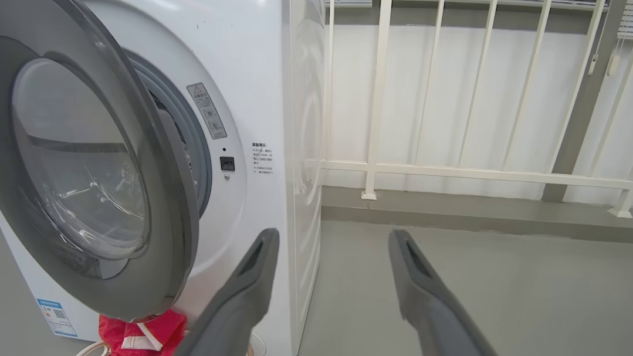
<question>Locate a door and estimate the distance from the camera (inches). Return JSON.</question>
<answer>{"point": [166, 213], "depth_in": 13.5}</answer>
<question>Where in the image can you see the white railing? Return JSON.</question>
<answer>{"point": [477, 173]}</answer>
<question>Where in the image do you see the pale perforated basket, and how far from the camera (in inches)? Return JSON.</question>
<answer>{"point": null, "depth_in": null}</answer>
